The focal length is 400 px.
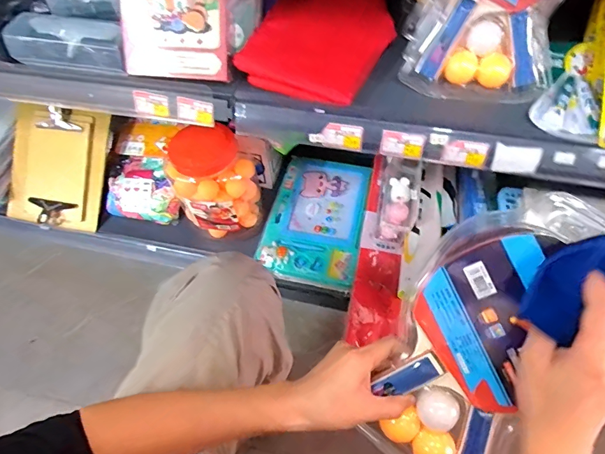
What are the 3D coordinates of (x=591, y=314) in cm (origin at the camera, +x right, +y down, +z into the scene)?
(20.4, 6.1, 27.6)

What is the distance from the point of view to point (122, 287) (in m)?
1.077

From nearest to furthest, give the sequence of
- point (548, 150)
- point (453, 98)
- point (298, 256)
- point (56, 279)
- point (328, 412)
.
point (328, 412), point (548, 150), point (453, 98), point (298, 256), point (56, 279)

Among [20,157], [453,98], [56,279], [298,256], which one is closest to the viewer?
[453,98]

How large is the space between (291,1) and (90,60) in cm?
28.0

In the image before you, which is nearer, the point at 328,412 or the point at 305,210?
the point at 328,412

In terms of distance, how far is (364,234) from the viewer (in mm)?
809

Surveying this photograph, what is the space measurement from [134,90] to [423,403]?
20.49 inches

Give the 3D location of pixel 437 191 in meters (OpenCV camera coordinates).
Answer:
(0.265, -0.069, 0.778)

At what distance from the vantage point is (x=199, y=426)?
38.0 cm

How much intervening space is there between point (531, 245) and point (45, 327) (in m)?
1.031

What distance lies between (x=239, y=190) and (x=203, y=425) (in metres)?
0.465

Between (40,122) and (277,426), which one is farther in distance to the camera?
(40,122)

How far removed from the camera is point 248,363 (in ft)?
1.564

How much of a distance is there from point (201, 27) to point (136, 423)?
445 mm

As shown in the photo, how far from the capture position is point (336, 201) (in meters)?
0.879

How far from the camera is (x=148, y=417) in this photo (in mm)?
375

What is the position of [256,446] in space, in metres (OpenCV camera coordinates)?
(-0.085, 0.410, 0.759)

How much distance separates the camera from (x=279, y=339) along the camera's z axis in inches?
19.97

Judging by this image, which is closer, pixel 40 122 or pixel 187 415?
pixel 187 415

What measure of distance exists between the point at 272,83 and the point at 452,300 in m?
0.370

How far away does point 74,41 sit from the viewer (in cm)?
54.8

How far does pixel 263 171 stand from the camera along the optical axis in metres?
0.912
